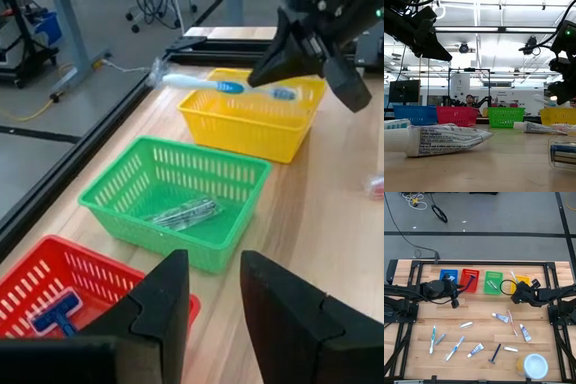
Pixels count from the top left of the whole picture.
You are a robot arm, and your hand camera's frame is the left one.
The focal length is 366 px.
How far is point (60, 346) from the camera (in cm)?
3.5
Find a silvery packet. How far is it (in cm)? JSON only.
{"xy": [186, 212], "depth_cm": 36.7}
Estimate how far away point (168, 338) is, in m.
0.068
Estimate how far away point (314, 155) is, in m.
0.424
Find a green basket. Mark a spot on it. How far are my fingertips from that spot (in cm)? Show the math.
Where the fingertips would meet: at (217, 269), depth ≈ 11.0 cm
Green basket: at (159, 181), depth ≈ 41.7 cm
Ahead = object depth − fingertip depth = 41.7 − 11.0 = 30.7 cm
Right of the fingertips ≈ -3.7 cm
Down from the fingertips ≈ -4.7 cm
Straight-line distance = √(ahead² + right² + down²) = √(30.7² + (-3.7)² + (-4.7)²) = 31.3 cm
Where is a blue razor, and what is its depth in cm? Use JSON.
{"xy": [57, 321], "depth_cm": 29.9}
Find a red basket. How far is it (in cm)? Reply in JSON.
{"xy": [35, 304], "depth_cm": 30.4}
